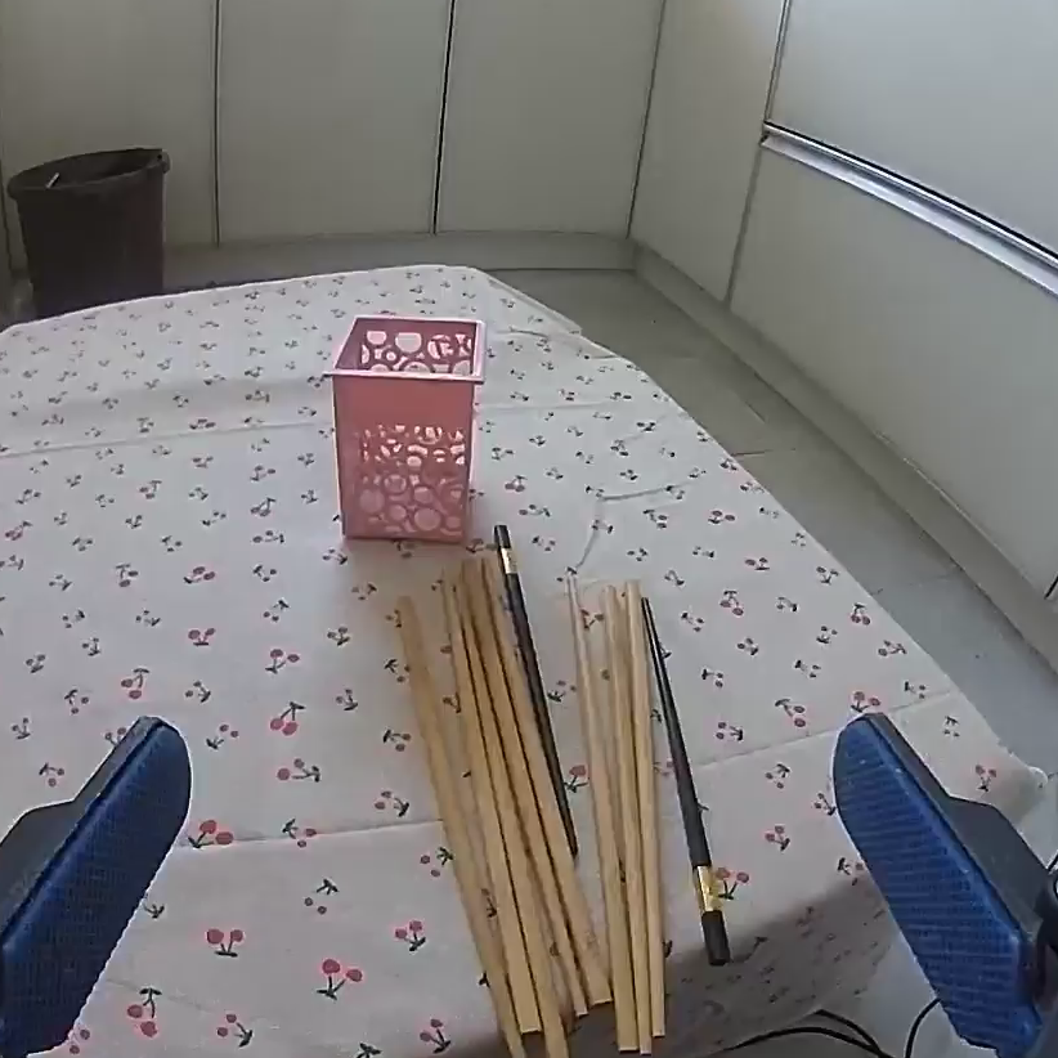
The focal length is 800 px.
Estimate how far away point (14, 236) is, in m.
1.139
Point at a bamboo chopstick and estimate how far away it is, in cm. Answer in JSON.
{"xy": [406, 609], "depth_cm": 38.6}
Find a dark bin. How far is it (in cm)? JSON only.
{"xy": [84, 209], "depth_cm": 93.8}
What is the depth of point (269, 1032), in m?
0.214
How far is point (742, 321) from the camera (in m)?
1.251
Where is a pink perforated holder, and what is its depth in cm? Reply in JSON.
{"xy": [406, 376], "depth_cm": 36.8}
